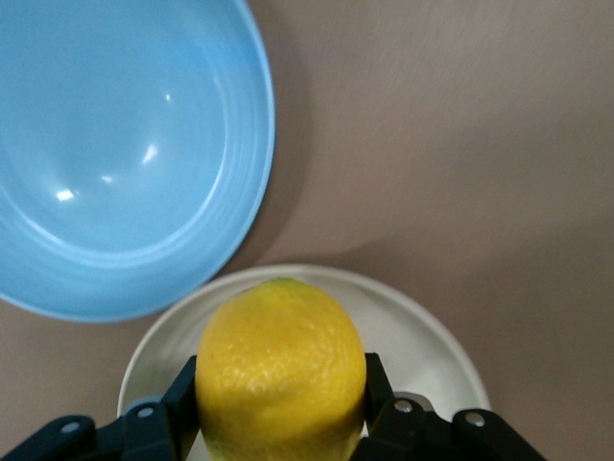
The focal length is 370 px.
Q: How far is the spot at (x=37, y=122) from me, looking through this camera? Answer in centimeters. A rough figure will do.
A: Approx. 18 centimeters
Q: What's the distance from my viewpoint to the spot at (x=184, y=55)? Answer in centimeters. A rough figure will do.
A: Approx. 17 centimeters
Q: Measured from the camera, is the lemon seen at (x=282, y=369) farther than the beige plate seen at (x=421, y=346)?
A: No
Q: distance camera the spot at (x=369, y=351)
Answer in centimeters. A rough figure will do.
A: Approx. 18 centimeters
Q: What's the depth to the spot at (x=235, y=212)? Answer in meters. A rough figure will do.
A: Approx. 0.17 meters
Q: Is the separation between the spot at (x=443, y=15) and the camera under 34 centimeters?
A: Yes
